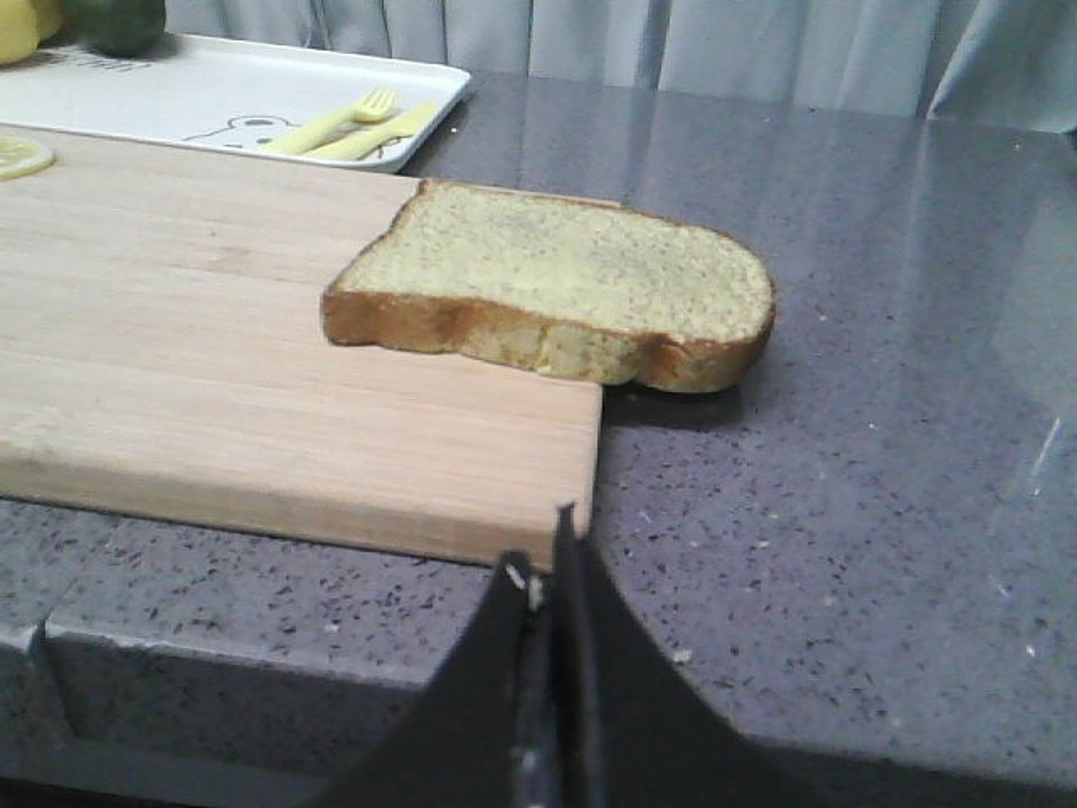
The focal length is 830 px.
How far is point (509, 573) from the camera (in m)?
0.103
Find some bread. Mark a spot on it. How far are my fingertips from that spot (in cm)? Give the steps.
Where the fingertips would meet: at (554, 612), depth ≈ 11.7 cm
Bread: at (559, 287), depth ≈ 27.6 cm
Ahead = object depth − fingertip depth = 27.6 − 11.7 = 15.9 cm
Right of the fingertips ≈ 0.6 cm
Down from the fingertips ≈ -6.5 cm
Straight-line distance = √(ahead² + right² + down²) = √(15.9² + 0.6² + (-6.5)²) = 17.2 cm
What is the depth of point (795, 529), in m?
0.232
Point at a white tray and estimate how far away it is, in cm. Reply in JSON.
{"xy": [199, 91], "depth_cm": 56.8}
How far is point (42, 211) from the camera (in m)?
0.333
